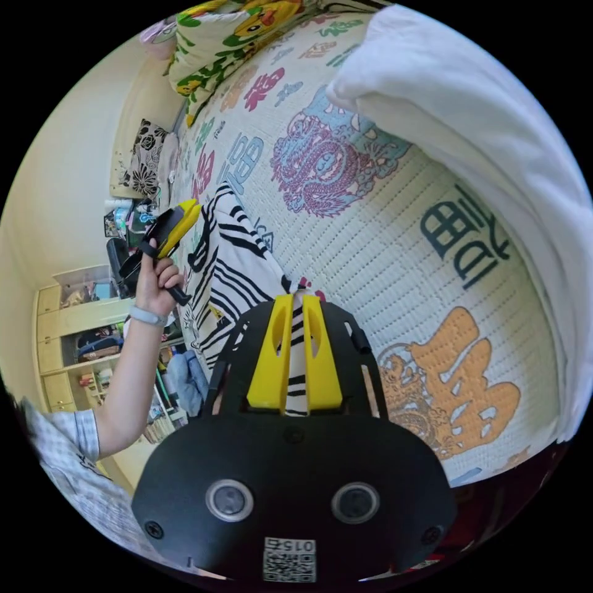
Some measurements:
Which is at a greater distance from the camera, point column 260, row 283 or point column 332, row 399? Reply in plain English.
In this photo, of point column 260, row 283 and point column 332, row 399, the more distant one is point column 260, row 283.
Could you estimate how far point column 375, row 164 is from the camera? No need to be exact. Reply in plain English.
The camera sees point column 375, row 164 at a depth of 5 inches.
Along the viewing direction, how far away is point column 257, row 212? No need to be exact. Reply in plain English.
Judging by eye, point column 257, row 212 is 9 inches from the camera.
